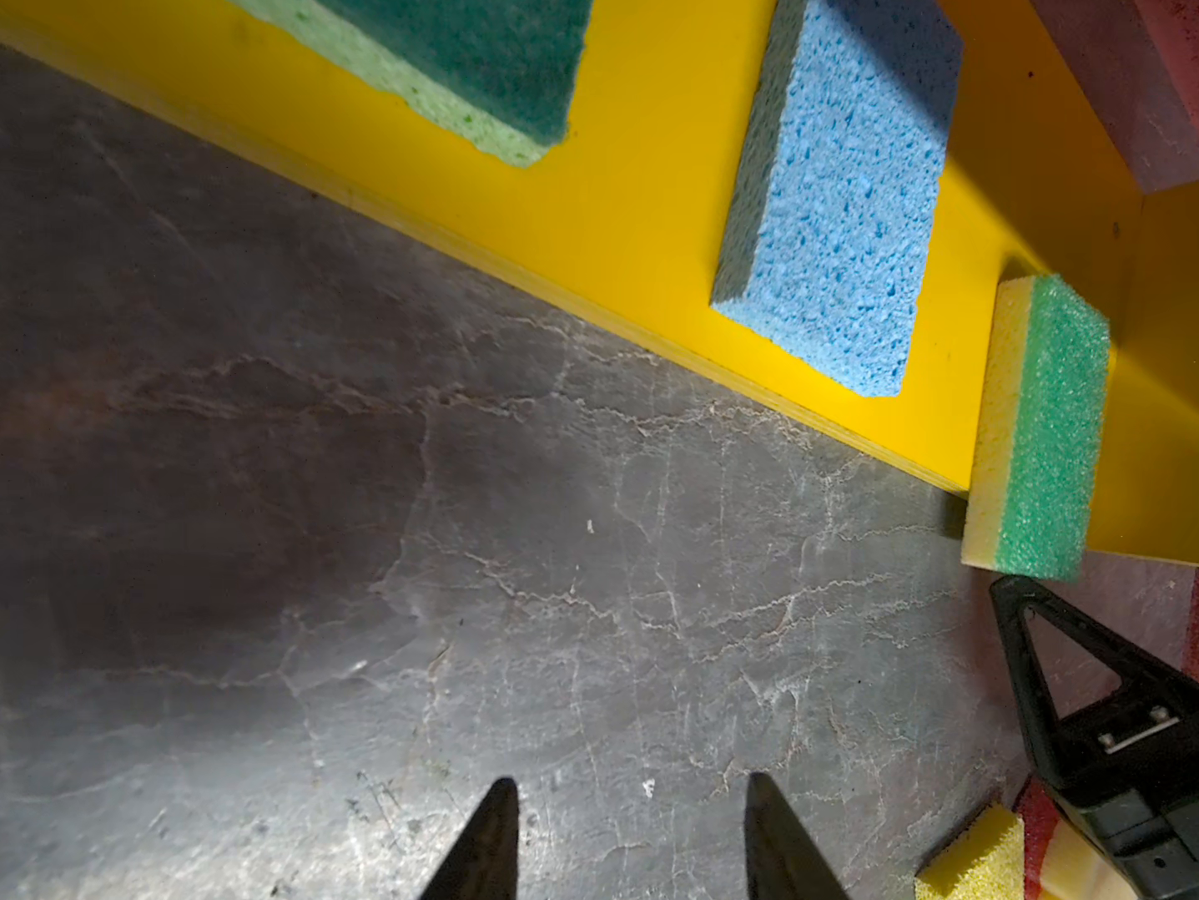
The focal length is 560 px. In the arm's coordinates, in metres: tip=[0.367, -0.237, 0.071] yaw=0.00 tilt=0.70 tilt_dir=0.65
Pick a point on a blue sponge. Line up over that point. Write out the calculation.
Blue sponge: at (834, 194)
Spot straight below the gripper: (494, 685)
Error right in the image ≈ 0.093 m
Error up in the image ≈ 0.125 m
Image right, in the arm's axes = (cos(yaw), sin(yaw)) = (cos(0.00), sin(0.00)) = (1.000, 0.000)
Image up, in the arm's axes = (-sin(yaw), cos(yaw)) = (0.000, 1.000)
Move = error right × image right + error up × image up = 0.093 × (1.000, 0.000) + 0.125 × (0.000, 1.000) = (0.093, 0.125) m
New position = tip + move = (0.367, -0.237) + (0.093, 0.125) = (0.460, -0.112) m
Distance to move = √(0.093² + 0.125²) = 0.156 m
Already lined up (within 0.02 m)? 0.156 ≥ 0.02, so no
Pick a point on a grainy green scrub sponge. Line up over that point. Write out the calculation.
Grainy green scrub sponge: at (1040, 421)
Spot straight below the gripper: (494, 685)
Error right in the image ≈ 0.225 m
Error up in the image ≈ 0.066 m
Image right, in the arm's axes = (cos(yaw), sin(yaw)) = (cos(0.00), sin(0.00)) = (1.000, 0.000)
Image up, in the arm's axes = (-sin(yaw), cos(yaw)) = (0.000, 1.000)
Move = error right × image right + error up × image up = 0.225 × (1.000, 0.000) + 0.066 × (0.000, 1.000) = (0.225, 0.066) m
New position = tip + move = (0.367, -0.237) + (0.225, 0.066) = (0.592, -0.171) m
Distance to move = √(0.225² + 0.066²) = 0.234 m
Already lined up (within 0.02 m)? 0.234 ≥ 0.02, so no
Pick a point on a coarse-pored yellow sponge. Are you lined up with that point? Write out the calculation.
Coarse-pored yellow sponge: at (968, 883)
Spot straight below the gripper: (494, 685)
Error right in the image ≈ 0.221 m
Error up in the image ≈ -0.135 m
Image right, in the arm's axes = (cos(yaw), sin(yaw)) = (cos(0.00), sin(0.00)) = (1.000, 0.000)
Image up, in the arm's axes = (-sin(yaw), cos(yaw)) = (0.000, 1.000)
Move = error right × image right + error up × image up = 0.221 × (1.000, 0.000) + (-0.135) × (0.000, 1.000) = (0.221, -0.135) m
New position = tip + move = (0.367, -0.237) + (0.221, -0.135) = (0.588, -0.372) m
Distance to move = √(0.221² + (-0.135)²) = 0.259 m
Lined up (within 0.02 m)? 0.259 ≥ 0.02, so no
